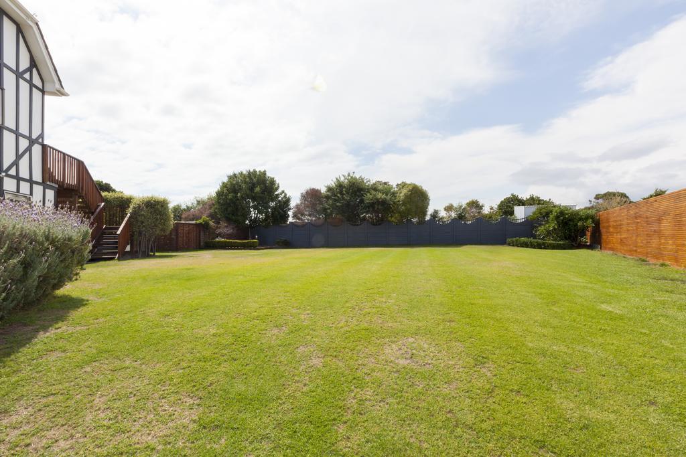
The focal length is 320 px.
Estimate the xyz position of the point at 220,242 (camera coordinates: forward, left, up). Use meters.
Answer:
(22.36, 8.48, -0.98)

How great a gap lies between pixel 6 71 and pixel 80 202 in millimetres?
5200

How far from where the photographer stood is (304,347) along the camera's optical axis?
11.5ft

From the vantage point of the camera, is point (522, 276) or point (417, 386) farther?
point (522, 276)

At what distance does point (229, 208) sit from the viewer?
27.5 m

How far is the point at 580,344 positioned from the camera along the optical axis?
3521 mm

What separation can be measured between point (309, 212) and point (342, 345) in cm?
3614

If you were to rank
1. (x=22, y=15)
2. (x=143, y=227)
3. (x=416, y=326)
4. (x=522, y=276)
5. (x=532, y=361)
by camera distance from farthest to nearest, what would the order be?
(x=143, y=227) → (x=22, y=15) → (x=522, y=276) → (x=416, y=326) → (x=532, y=361)

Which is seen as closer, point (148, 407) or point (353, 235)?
point (148, 407)

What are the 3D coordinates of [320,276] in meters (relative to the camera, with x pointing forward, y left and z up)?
(7.48, 0.52, -1.10)

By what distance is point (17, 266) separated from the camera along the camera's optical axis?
4.16 metres

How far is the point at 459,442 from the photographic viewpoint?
2170mm

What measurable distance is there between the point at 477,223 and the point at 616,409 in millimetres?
24397

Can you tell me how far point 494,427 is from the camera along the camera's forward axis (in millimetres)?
2283

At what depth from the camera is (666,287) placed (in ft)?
20.7

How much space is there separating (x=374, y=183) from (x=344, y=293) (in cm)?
2463

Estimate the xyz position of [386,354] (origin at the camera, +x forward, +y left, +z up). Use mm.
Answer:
(3379, -460, -1320)

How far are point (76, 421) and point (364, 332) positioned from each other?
8.85 ft

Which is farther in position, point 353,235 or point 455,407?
point 353,235

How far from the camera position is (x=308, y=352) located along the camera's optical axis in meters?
3.39

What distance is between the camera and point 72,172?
12328mm

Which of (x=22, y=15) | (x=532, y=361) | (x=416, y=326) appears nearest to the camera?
(x=532, y=361)

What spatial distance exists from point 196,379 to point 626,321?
17.0ft
